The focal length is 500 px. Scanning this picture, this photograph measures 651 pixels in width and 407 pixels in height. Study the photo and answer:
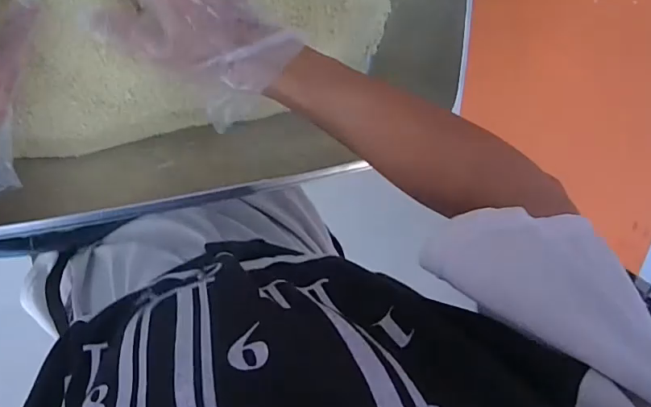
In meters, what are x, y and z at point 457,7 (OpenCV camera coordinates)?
(0.141, -0.185, 0.455)

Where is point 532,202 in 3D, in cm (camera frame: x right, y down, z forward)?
(15.2, 0.4, 33.7)

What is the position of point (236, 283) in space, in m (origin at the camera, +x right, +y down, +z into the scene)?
(-0.060, 0.056, 0.338)

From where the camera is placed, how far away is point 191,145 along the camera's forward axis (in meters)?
0.425

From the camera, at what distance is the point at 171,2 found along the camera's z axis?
34.3 centimetres

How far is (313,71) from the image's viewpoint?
37.0 centimetres

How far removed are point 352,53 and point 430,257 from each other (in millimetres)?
332

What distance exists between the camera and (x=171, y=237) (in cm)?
45.1

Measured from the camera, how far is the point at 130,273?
1.427 ft

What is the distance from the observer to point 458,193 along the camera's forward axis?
1.116 feet

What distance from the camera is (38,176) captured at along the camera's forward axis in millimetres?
351

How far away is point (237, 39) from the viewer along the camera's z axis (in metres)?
0.382

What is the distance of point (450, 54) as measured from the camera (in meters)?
0.479
